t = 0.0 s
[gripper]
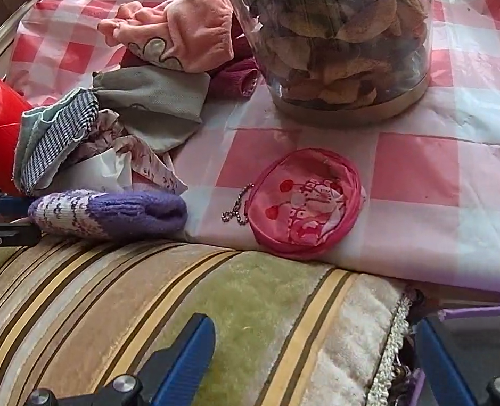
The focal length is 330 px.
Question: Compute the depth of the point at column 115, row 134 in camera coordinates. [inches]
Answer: about 11.3 inches

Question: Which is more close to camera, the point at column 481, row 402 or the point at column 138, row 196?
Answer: the point at column 481, row 402

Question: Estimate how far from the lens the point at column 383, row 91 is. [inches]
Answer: about 7.8 inches

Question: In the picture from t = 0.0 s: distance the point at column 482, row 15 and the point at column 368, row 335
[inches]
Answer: about 13.6 inches

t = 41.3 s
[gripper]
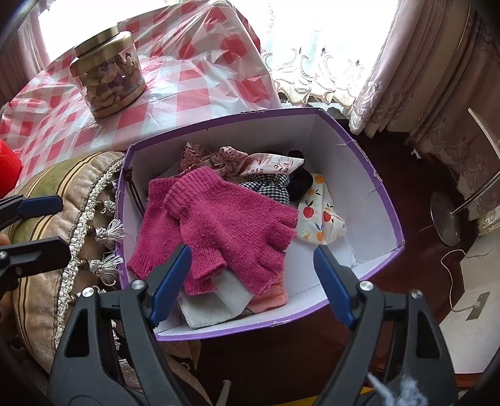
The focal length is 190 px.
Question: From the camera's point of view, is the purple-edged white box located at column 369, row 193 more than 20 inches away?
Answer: no

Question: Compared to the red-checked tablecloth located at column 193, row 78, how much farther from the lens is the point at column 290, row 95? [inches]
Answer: about 25.5 inches

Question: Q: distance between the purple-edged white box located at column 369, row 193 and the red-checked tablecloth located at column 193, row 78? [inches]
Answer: about 14.6 inches

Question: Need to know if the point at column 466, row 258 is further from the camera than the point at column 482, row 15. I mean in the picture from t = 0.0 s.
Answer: no

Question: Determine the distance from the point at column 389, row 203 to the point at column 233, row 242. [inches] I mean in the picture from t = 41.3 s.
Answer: about 7.6 inches

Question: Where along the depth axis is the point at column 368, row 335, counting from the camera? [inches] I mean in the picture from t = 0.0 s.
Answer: about 5.4 inches

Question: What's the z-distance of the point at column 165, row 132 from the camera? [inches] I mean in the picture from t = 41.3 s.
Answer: about 9.1 inches

